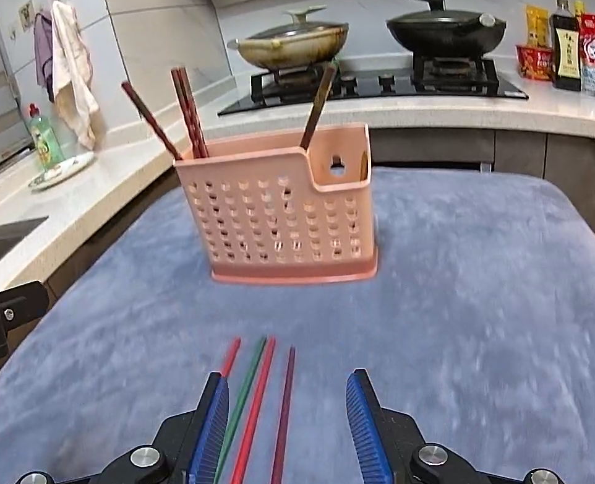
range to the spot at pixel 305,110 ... 82.5 cm
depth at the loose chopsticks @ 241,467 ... 23.4 cm
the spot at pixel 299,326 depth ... 35.1 cm
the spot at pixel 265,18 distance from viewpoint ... 121.3 cm
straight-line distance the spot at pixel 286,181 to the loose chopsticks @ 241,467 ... 24.1 cm
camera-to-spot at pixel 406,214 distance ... 48.7 cm
